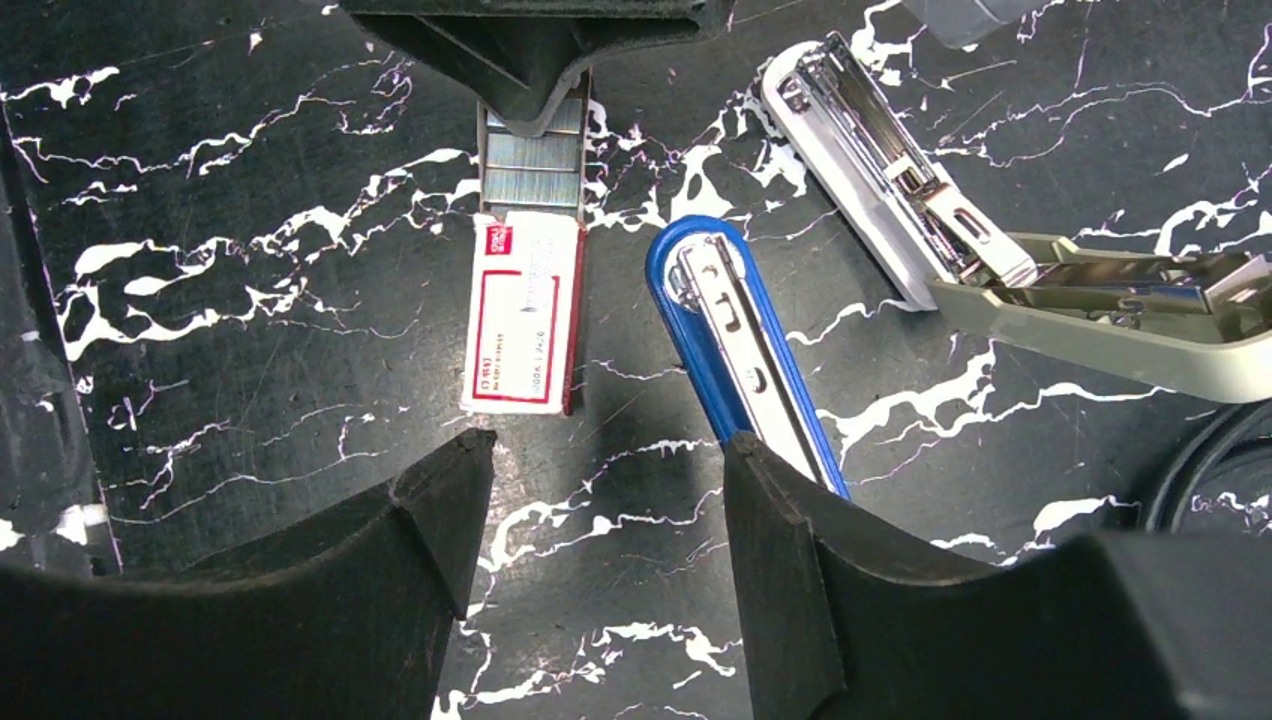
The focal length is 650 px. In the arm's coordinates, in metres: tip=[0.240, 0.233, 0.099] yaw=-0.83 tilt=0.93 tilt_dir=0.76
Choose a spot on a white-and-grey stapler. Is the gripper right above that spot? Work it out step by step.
White-and-grey stapler: at (960, 225)
Spot straight below the gripper: (617, 428)
Gap right in the image ≈ 0.105 m
Gap up in the image ≈ 0.063 m
Image right, in the arm's axes = (cos(yaw), sin(yaw)) = (cos(-0.83), sin(-0.83)) = (0.675, -0.738)
Image up, in the arm's axes = (-sin(yaw), cos(yaw)) = (0.738, 0.675)
Move = gap right × image right + gap up × image up = 0.105 × (0.675, -0.738) + 0.063 × (0.738, 0.675) = (0.117, -0.035) m
Target = tip + move = (0.240, 0.233) + (0.117, -0.035) = (0.357, 0.198) m
Distance to move = √(0.117² + (-0.035)²) = 0.122 m
Lined up (within 0.02 m)? 0.122 ≥ 0.02, so no
